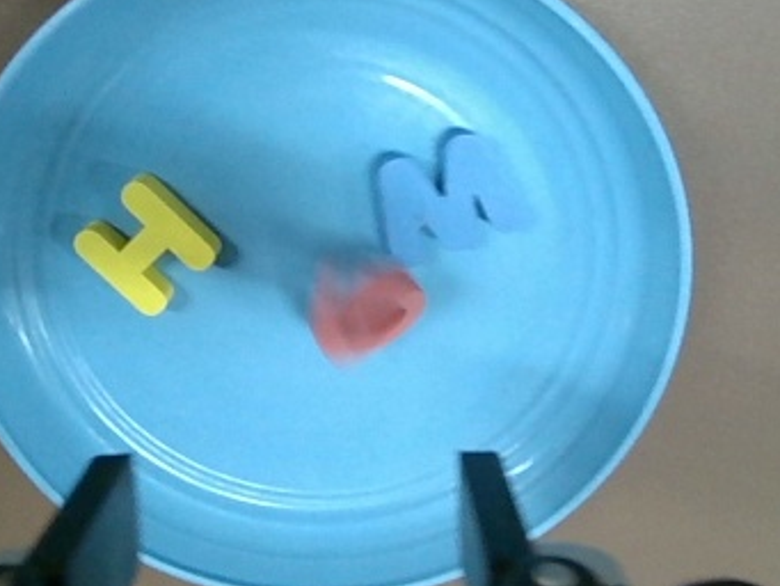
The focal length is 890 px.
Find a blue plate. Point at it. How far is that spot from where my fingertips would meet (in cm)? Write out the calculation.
Where the fingertips would meet: at (297, 488), depth ~ 16.4 cm
Blue plate: at (255, 60), depth ~ 23.5 cm
Forward = object depth - fingertip depth = 23.5 - 16.4 = 7.1 cm
Right of the fingertips ~ -1.6 cm
Down from the fingertips ~ -8.8 cm
Total distance = sqrt(forward**2 + right**2 + down**2) = sqrt(7.1**2 + (-1.6)**2 + (-8.8)**2) = 11.4 cm
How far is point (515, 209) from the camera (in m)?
0.248
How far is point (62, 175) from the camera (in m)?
0.240
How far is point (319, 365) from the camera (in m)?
0.262
